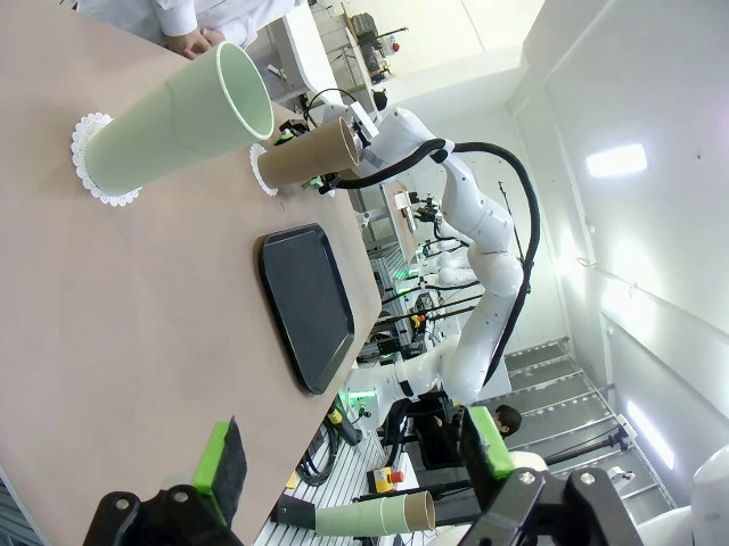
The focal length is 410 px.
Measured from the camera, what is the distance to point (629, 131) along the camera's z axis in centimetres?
248.4

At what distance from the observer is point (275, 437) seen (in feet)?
1.63

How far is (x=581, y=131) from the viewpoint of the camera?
3243mm

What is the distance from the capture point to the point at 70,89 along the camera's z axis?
279 mm

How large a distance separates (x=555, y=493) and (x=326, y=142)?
0.65 meters

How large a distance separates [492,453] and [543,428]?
189.77 inches

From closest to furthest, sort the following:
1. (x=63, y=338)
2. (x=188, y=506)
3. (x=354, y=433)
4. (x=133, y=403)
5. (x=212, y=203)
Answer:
(x=188, y=506), (x=63, y=338), (x=133, y=403), (x=212, y=203), (x=354, y=433)

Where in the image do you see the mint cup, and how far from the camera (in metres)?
(183,118), 0.265 metres

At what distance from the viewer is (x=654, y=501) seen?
9.100 ft

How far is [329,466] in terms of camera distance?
964mm

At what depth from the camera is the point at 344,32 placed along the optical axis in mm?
4177

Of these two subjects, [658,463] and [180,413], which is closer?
[180,413]

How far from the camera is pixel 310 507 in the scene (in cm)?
77.0

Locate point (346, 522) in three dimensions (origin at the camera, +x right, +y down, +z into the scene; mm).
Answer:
(-19, 478, 723)

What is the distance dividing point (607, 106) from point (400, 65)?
2549 millimetres

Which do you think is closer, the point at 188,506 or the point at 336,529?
the point at 188,506

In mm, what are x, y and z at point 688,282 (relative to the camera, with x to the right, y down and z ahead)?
(2325, 10, 2234)

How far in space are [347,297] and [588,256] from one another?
372.2 centimetres

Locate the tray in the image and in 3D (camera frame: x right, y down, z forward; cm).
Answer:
[306,302], at (-9.1, 3.8, 75.4)
